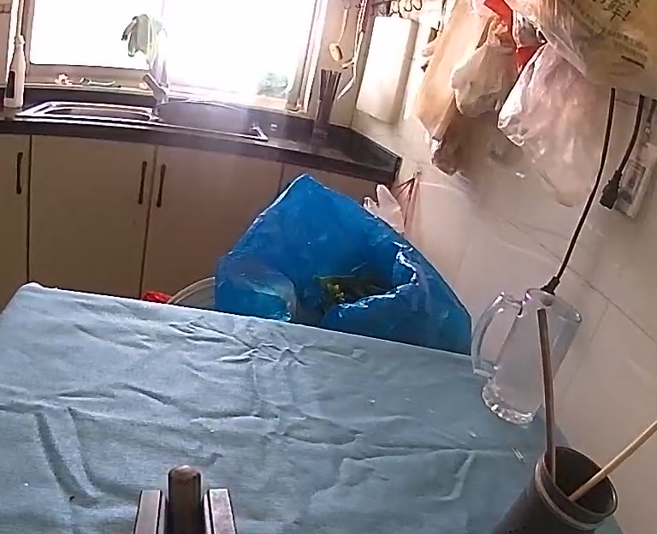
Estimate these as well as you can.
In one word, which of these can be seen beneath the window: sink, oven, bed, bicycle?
Sink
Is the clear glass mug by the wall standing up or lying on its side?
Standing upright
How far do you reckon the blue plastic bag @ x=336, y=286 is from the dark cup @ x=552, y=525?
They're about 26 in apart.
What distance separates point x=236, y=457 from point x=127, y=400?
I'd say 5 in.
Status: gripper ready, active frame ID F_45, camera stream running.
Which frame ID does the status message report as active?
The active frame ID is F_45.
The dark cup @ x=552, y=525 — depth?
I'd estimate 14 in.
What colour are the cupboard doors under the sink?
The cupboard doors are off-white.
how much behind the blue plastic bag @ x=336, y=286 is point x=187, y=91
by 38 in
